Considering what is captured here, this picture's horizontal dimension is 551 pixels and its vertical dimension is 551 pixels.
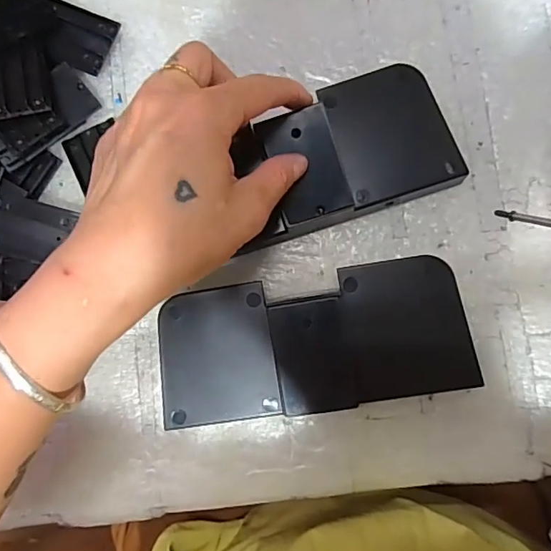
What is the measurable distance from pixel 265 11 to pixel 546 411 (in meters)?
0.281

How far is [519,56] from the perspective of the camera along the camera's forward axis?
0.288 m

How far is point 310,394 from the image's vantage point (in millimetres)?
258

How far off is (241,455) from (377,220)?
155mm

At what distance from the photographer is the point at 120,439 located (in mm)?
292

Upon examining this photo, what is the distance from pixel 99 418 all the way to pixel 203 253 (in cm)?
15.2

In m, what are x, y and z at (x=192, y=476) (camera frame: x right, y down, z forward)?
(-0.048, 0.113, 0.290)

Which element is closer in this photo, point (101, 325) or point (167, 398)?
point (101, 325)

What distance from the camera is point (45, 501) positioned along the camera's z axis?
0.958 ft

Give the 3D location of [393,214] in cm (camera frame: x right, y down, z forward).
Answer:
(6.8, -3.6, 29.2)

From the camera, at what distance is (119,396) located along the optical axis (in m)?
0.293

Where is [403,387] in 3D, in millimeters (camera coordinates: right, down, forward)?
(64, 56, 261)

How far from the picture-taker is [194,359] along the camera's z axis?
0.274 m

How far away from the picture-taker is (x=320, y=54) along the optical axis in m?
0.297

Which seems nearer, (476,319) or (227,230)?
(227,230)

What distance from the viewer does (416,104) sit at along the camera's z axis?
27.6cm

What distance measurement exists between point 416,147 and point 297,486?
199mm

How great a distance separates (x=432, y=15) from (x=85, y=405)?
308 mm

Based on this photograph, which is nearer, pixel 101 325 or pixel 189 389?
pixel 101 325

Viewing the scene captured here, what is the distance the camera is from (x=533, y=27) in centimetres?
28.8

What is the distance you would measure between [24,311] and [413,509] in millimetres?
236
